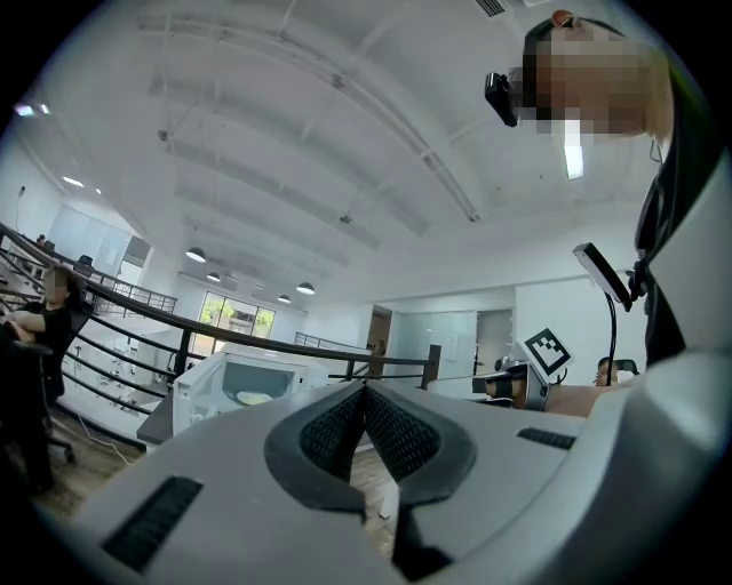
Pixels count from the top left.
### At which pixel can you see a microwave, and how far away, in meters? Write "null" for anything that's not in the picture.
x=247, y=386, 0.69m

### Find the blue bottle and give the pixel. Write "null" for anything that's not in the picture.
null

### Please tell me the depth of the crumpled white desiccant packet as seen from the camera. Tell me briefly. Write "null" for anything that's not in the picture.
null

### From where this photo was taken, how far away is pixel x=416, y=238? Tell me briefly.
The distance from the camera to pixel x=416, y=238 is 3.84m.

